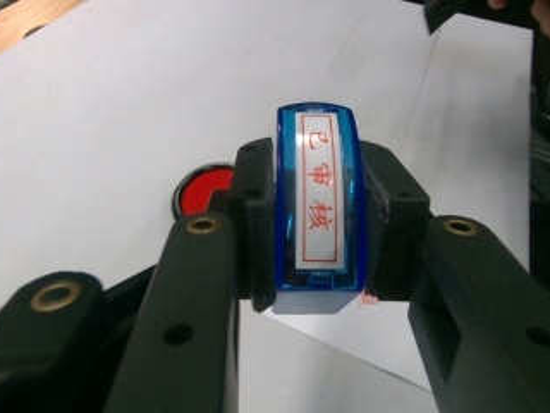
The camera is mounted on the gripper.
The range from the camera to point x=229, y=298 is 6 centimetres.
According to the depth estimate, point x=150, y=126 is 32 centimetres from the camera.
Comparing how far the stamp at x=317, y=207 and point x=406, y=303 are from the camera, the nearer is the stamp at x=317, y=207.
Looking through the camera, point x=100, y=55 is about 38 centimetres away.
